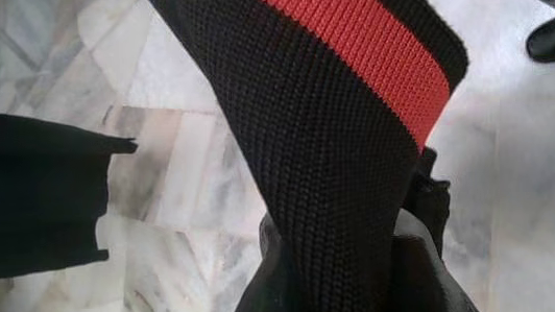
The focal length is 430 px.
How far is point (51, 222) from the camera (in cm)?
87.9
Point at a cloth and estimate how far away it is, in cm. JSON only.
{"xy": [35, 174], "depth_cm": 83.3}
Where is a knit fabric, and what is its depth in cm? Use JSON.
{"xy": [333, 68], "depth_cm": 6.0}
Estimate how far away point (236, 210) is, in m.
0.99
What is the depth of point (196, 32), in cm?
6.4
